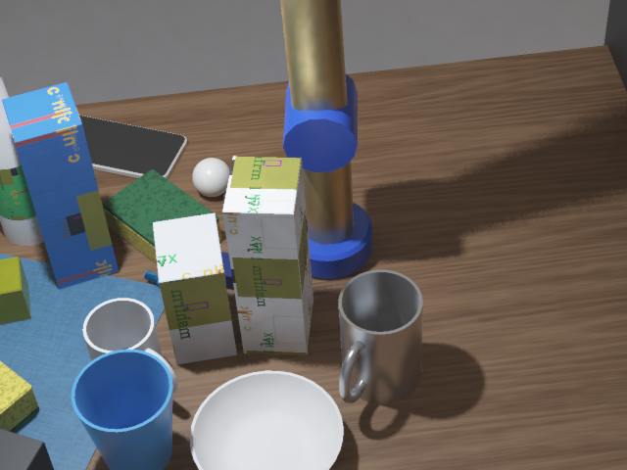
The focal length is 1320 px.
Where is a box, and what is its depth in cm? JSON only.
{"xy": [269, 254], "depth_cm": 119.1}
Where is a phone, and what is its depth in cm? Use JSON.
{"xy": [131, 148], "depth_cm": 150.4}
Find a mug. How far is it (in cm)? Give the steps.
Location: (380, 353)
Edge pixels: (380, 269), (380, 403)
Size in pixels = 403 − 269 = 134 px
Physical size ≈ 12.9 cm
Distance = focal length × physical size / size in pixels = 1320 × 12.9 / 134 = 127.1 cm
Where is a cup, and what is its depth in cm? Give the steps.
Location: (126, 402)
Edge pixels: (74, 409), (171, 409)
Size in pixels = 171 − 74 = 97 px
Physical size ≈ 8.5 cm
Distance = focal length × physical size / size in pixels = 1320 × 8.5 / 97 = 115.7 cm
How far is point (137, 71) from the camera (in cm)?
257.5
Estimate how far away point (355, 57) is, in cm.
257.0
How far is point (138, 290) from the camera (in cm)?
136.7
